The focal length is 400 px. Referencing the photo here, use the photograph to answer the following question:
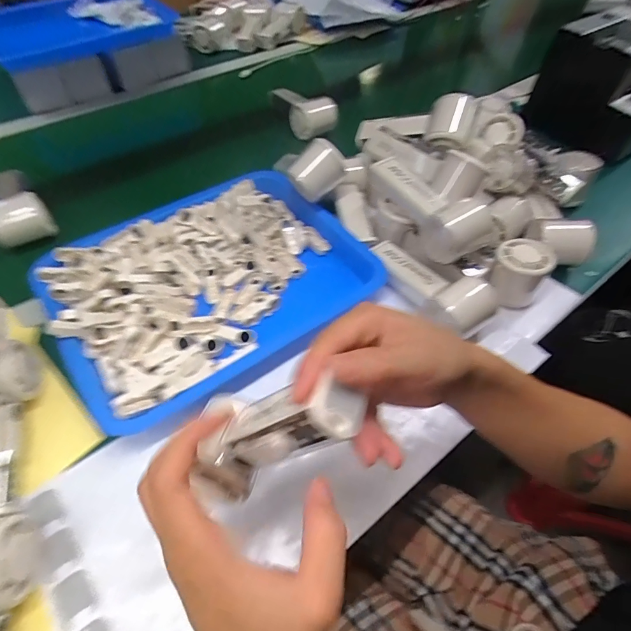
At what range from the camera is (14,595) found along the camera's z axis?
0.884 ft

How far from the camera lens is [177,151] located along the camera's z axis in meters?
0.777

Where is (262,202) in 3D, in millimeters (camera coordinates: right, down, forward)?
(-72, -152, 534)

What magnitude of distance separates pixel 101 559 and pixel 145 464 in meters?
0.073

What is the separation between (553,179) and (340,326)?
0.457 metres

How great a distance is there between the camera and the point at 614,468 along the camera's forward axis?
31.5 centimetres

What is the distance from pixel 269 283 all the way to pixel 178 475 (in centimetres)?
30.1

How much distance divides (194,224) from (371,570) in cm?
49.1

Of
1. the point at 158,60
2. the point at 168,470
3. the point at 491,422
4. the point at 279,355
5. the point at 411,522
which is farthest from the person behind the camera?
the point at 158,60

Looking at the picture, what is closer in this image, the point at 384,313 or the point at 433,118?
the point at 384,313

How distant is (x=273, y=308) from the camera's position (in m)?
0.447

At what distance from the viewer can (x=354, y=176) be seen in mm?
531

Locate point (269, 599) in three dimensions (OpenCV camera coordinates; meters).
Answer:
(-0.020, 0.125, 0.174)

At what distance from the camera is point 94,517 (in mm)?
323

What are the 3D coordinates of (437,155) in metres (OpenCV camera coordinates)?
(0.145, -0.190, 0.471)

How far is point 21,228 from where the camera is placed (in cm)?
49.1

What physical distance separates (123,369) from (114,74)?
67.5cm

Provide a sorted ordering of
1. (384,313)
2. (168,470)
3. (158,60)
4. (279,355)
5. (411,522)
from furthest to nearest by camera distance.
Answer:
1. (158,60)
2. (411,522)
3. (279,355)
4. (384,313)
5. (168,470)

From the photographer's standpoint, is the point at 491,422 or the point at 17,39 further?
the point at 17,39

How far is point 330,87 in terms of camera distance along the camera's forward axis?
1055 mm

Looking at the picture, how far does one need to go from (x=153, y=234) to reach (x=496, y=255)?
0.405 metres

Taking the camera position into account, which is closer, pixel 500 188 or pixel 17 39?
pixel 500 188

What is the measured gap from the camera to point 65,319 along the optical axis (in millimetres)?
388
